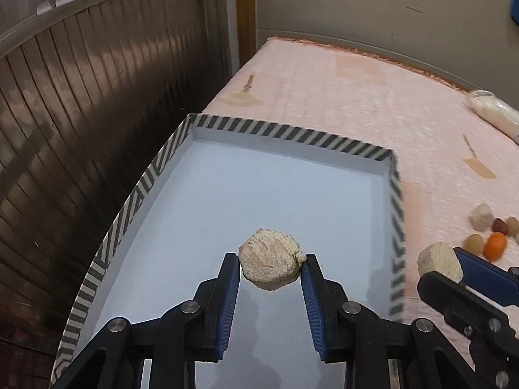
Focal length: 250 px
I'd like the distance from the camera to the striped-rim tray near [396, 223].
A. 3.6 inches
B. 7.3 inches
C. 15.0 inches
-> B
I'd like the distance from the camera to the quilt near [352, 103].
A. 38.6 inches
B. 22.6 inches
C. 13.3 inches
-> C
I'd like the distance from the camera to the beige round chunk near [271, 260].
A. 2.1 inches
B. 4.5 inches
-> B
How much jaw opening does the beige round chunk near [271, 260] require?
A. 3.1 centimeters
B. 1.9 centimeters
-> A
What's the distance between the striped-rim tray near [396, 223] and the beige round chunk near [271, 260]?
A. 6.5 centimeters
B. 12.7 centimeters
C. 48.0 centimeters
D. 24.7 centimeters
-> B
